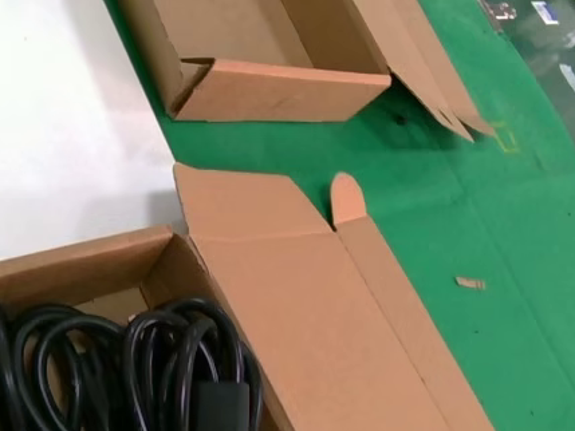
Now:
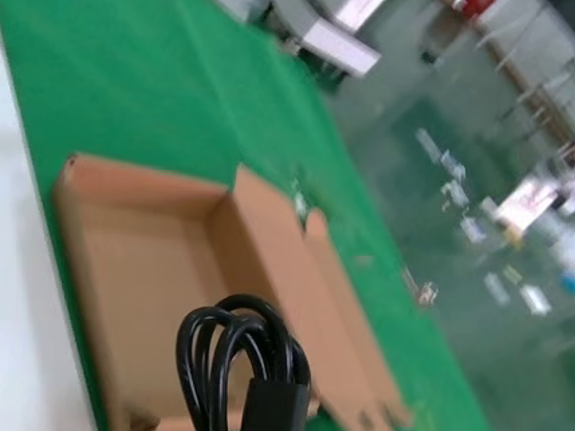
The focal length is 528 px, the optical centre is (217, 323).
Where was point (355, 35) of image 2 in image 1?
out of view
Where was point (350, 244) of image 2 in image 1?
out of view
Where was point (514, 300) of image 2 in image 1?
out of view
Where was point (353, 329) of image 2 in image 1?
[420, 39]
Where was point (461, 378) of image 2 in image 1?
[546, 100]
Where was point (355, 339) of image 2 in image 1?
[423, 48]
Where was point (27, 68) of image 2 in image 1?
out of view
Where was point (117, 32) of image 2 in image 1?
out of view
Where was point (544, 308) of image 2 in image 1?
out of view
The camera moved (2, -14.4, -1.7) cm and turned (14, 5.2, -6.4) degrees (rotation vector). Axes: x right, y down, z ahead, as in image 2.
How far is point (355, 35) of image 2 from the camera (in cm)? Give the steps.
In image 1: out of view, so can't triangulate
Depth by eye ≈ 289.0 cm
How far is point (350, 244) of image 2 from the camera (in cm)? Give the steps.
In image 1: out of view, so can't triangulate
Depth by eye ≈ 75.1 cm
